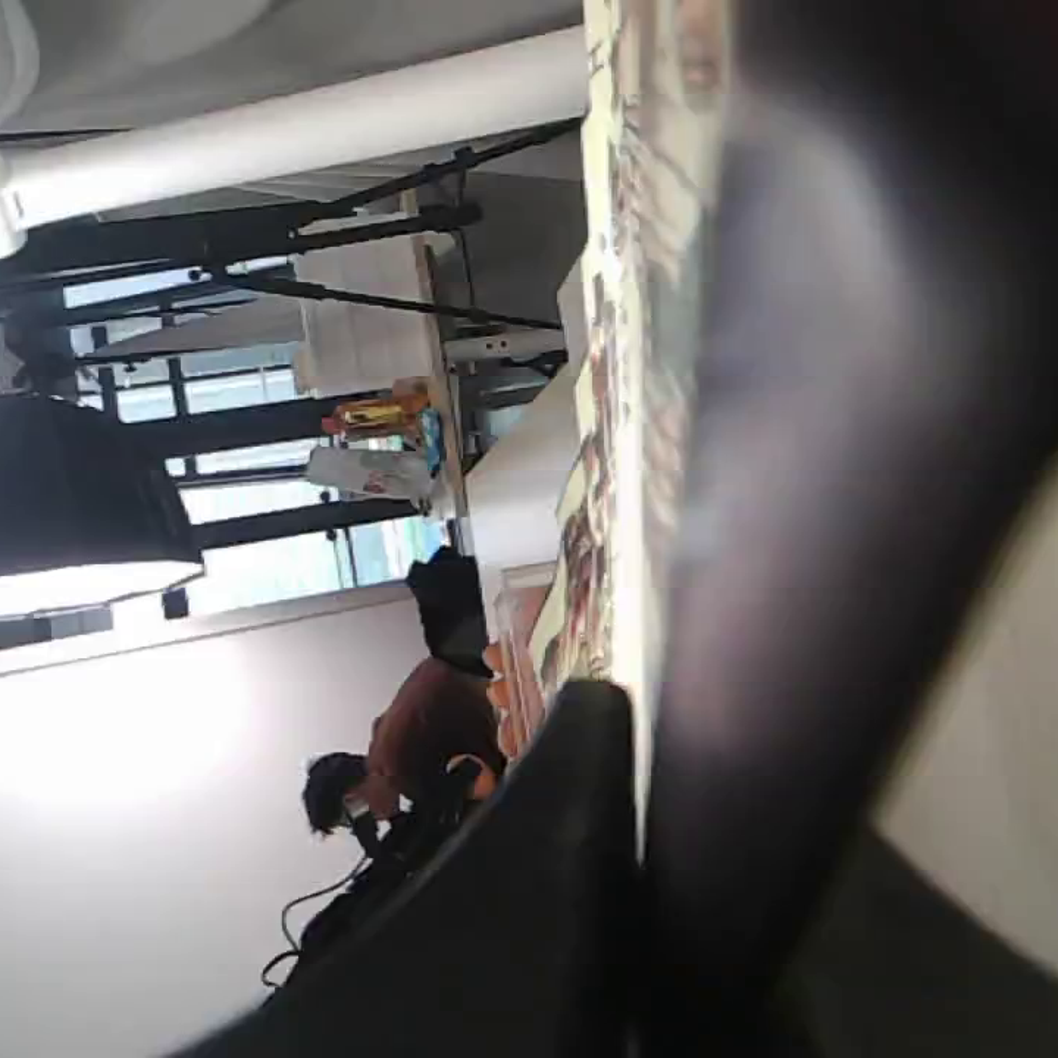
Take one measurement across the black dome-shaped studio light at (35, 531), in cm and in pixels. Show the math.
Physical size ~ 55.2 cm
Endpoints: (22, 396), (44, 618)
Apparent size = sqrt((44 - 22)**2 + (618 - 396)**2) = 223 px
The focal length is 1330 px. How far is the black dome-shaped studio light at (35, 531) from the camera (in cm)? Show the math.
Depth = focal length * physical size / apparent size = 1330 * 55.2 / 223 = 329.2 cm
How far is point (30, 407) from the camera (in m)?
3.316
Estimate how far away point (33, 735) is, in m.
3.418
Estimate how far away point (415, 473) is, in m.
2.806
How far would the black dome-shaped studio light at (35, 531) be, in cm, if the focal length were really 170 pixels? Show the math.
Depth = focal length * physical size / apparent size = 170 * 55.2 / 223 = 42.1 cm
